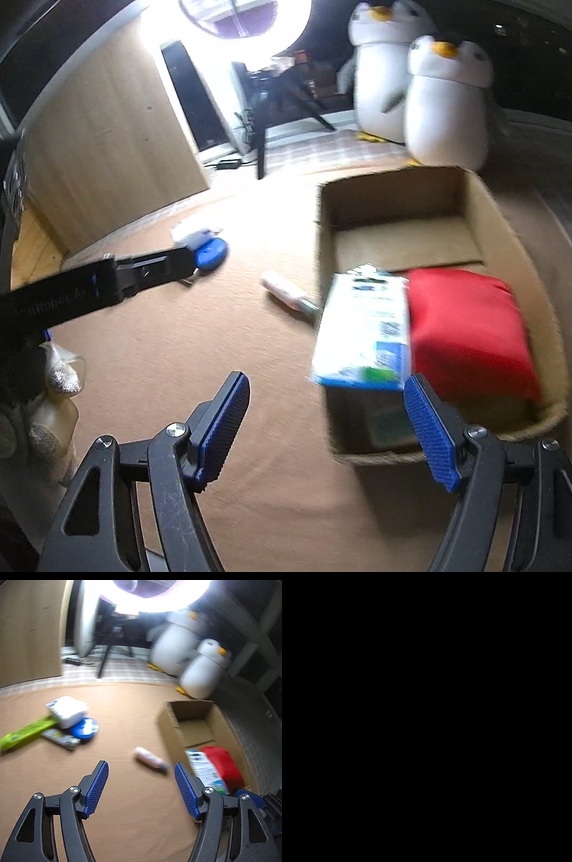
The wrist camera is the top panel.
A grasp on the white-and-blue carton seen at (x=363, y=334) requires a jaw opening of about 6.0 cm.
From the viewpoint of this photo, the red pouch seen at (x=469, y=326) is 16.3 cm away.
Measured from the camera, the white-and-blue carton seen at (x=363, y=334) is 17.3 cm away.
